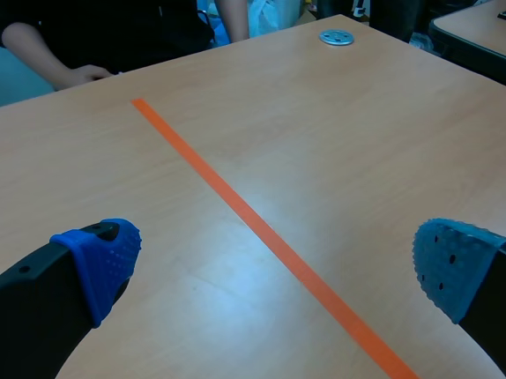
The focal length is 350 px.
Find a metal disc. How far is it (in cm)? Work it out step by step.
Location: (336, 37)
Opposite edges: (319, 37), (353, 37)
Size in pixels = 353 - 319 = 34 px
Actual size ≈ 7.4 cm
Distance = focal length * actual size / size in pixels = 350 * 7.4 / 34 = 76.2 cm
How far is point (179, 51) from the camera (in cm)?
84.1
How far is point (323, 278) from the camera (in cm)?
35.3
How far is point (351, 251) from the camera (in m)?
0.376
